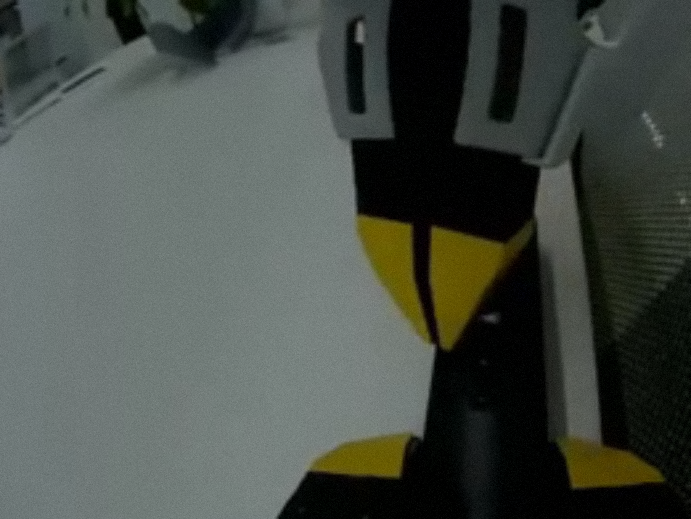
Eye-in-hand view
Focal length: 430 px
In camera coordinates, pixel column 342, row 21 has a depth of 11.0 centimeters.
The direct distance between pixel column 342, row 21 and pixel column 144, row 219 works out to 22.3 centimeters.
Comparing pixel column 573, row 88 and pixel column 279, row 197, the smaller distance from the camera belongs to pixel column 573, row 88.
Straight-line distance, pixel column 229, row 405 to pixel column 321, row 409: 3.9 centimeters.
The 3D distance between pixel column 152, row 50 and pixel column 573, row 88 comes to 99.1 centimeters.
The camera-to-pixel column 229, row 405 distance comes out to 16.3 centimeters.
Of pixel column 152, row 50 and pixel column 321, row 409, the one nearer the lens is pixel column 321, row 409.
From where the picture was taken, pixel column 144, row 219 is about 27.9 centimeters away.
